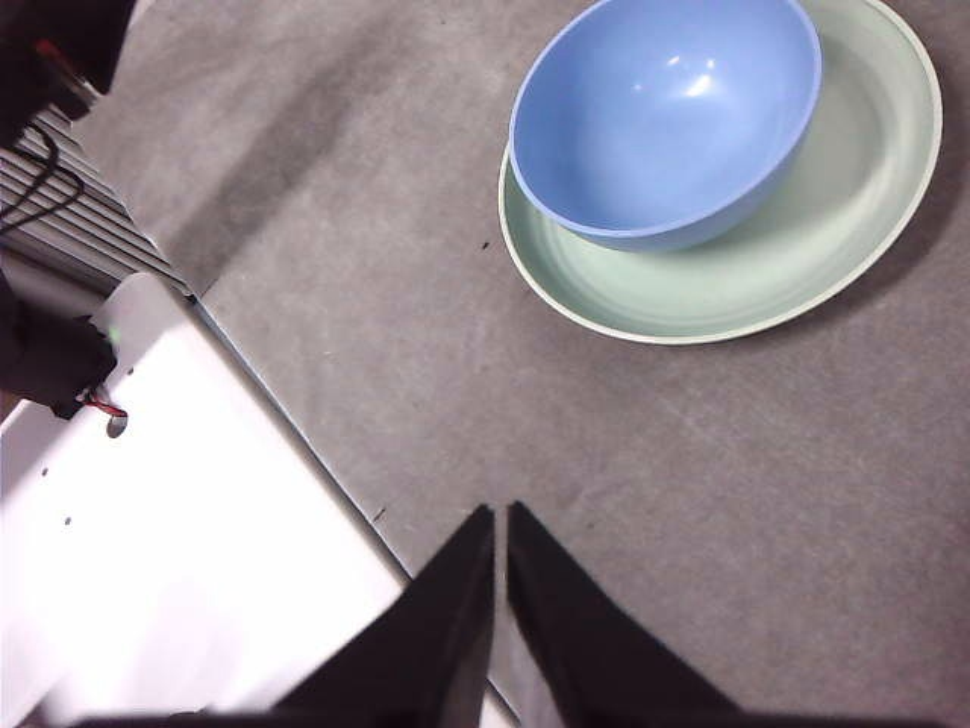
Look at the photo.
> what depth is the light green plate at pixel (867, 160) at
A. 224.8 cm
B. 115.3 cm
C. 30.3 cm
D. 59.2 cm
C
